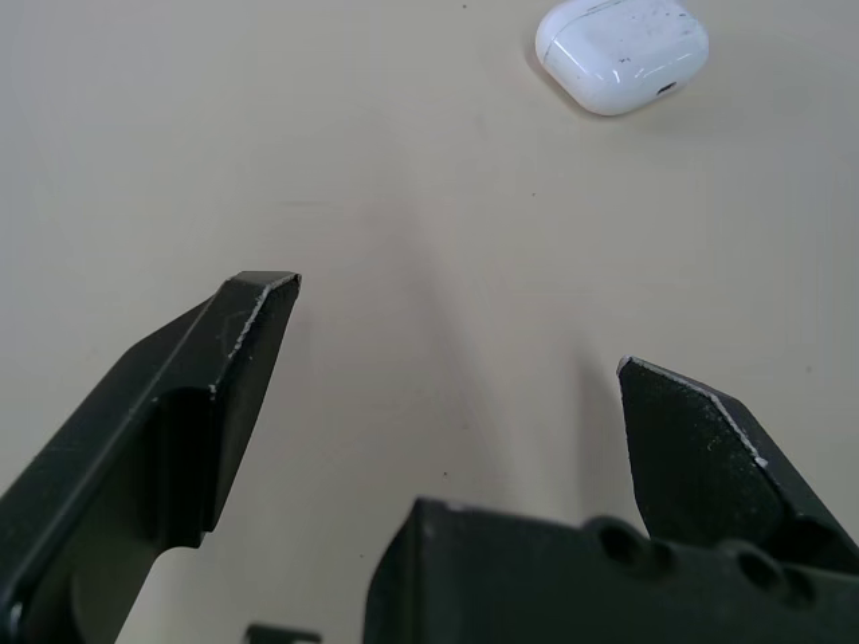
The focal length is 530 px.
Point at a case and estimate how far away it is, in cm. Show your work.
Location: (620, 52)
Opposite edges: (537, 58), (706, 58)
Size in the image = 706 - 537 = 169 px
Actual size ≈ 4.7 cm
Depth = focal length · actual size / size in the image = 530 · 4.7 / 169 = 14.7 cm
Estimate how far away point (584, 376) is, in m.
0.116
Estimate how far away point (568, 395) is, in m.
0.114
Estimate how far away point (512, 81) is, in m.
0.155
